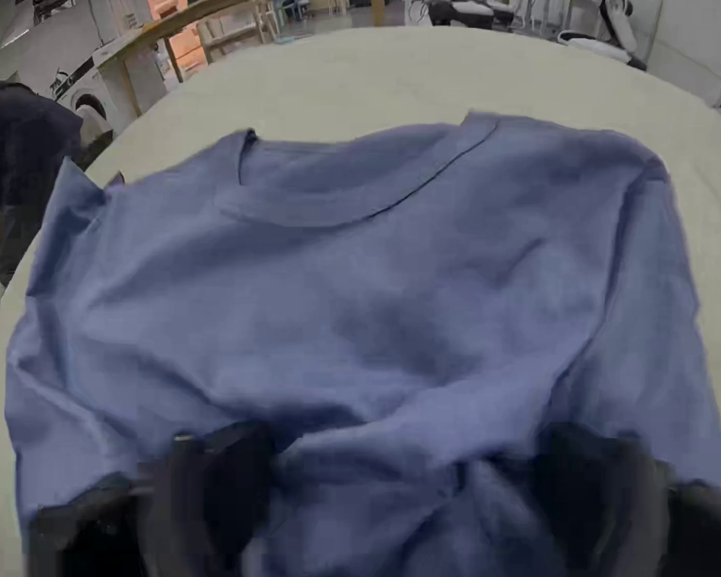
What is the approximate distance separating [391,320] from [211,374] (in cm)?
7.7

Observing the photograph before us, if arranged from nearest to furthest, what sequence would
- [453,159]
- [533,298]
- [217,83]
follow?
[533,298] < [453,159] < [217,83]

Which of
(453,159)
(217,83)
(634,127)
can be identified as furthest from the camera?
(217,83)

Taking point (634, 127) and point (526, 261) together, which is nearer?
point (526, 261)

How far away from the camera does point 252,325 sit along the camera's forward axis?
117 mm

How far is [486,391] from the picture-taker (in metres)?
0.084

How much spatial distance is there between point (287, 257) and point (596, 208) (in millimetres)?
147

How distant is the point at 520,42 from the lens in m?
0.390

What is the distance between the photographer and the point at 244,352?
0.113m

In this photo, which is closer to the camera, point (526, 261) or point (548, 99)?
point (526, 261)

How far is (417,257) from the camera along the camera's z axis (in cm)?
11.5

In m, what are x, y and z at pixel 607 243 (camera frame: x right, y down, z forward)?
(0.106, -0.020, 0.096)

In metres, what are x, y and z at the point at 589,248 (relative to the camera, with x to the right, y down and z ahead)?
(0.096, -0.017, 0.098)

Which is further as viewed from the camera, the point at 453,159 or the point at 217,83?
the point at 217,83

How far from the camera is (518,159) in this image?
12.9cm

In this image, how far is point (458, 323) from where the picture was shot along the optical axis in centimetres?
9.9

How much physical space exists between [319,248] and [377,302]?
0.122ft

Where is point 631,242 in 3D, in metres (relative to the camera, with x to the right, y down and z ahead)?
(0.124, -0.022, 0.095)

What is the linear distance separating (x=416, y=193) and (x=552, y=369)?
93 millimetres

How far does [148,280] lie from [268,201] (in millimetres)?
83

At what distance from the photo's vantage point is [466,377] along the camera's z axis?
0.301 feet

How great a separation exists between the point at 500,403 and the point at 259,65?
0.628m

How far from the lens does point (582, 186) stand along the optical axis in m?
0.113
